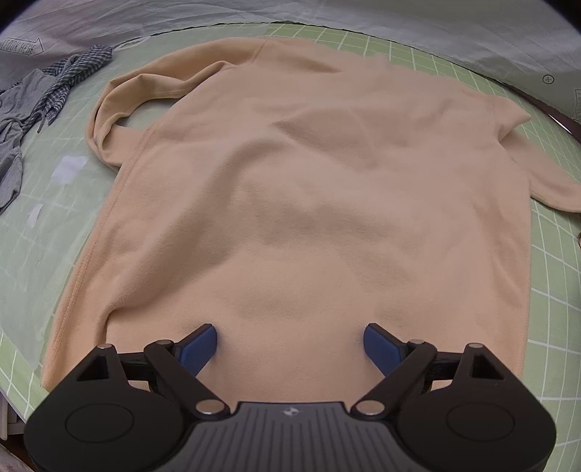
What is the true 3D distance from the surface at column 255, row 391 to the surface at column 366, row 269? 0.100 m
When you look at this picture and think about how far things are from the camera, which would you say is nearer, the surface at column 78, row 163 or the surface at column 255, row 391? the surface at column 255, row 391
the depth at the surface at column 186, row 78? 0.238 m
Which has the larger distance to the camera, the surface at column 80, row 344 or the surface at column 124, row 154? the surface at column 124, row 154
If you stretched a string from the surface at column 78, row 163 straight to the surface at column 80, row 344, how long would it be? 0.205 m
